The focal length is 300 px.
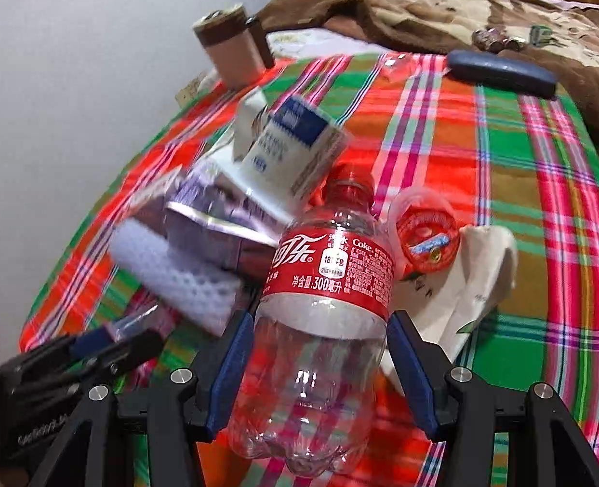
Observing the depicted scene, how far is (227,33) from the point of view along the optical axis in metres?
0.341

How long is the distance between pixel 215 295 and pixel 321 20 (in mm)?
866

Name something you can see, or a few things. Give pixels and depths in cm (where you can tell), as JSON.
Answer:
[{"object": "paper bag", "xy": [479, 282], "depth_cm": 11.6}, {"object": "empty Coke bottle", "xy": [320, 359], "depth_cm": 10.2}, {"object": "dark case", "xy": [500, 70], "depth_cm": 24.2}, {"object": "brown blanket", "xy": [565, 21]}]

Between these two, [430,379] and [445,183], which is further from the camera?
[445,183]

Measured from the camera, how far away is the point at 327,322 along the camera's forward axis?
0.106 metres

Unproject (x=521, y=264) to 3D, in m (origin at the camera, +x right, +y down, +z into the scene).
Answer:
(0.134, 0.013, 0.143)

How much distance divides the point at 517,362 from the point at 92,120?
1.371 metres

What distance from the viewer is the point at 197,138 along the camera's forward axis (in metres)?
0.348

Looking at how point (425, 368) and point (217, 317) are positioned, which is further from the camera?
point (217, 317)

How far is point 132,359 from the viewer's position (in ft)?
0.448

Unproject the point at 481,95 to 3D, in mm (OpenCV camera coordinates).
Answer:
(195, -163, 249)

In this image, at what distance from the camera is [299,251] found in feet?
0.403

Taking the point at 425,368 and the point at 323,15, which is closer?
the point at 425,368

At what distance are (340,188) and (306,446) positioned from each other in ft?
0.402

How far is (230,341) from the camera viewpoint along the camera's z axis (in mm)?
94

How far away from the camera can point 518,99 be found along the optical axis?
9.11 inches

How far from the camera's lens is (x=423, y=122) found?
0.244 metres

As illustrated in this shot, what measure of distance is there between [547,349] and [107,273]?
0.358m
